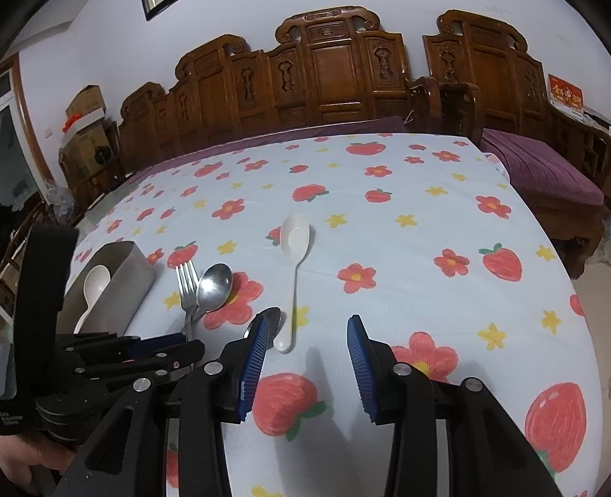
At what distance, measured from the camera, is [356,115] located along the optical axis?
1.03 metres

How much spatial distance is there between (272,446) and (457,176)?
40.9cm

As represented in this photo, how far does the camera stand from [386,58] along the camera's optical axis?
84.8 centimetres

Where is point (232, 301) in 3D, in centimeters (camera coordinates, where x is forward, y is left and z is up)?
(22.6, 7.0, -5.0)

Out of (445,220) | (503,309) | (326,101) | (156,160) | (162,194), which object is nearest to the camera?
(503,309)

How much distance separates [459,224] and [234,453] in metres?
0.31

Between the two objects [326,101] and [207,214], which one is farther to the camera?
[326,101]

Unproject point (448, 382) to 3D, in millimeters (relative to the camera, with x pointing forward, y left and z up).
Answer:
(129, -98, -90)

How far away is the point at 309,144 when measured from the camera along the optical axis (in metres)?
0.54

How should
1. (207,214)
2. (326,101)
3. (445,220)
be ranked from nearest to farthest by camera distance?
1. (445,220)
2. (207,214)
3. (326,101)

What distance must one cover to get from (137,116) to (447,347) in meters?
2.12

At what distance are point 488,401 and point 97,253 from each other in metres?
0.44

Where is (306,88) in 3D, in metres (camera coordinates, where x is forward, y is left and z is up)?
(1.033, -0.004, 0.797)

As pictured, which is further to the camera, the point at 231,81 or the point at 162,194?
the point at 231,81

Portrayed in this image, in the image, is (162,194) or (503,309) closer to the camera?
(503,309)

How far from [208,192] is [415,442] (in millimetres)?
483

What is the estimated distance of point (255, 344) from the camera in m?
0.10

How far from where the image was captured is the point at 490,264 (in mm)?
191

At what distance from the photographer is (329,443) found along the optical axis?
0.12m

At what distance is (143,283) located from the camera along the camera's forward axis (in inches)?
9.99

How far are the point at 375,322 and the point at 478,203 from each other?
226mm

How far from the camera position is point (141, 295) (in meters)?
0.25

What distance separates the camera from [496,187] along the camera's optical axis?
0.28m
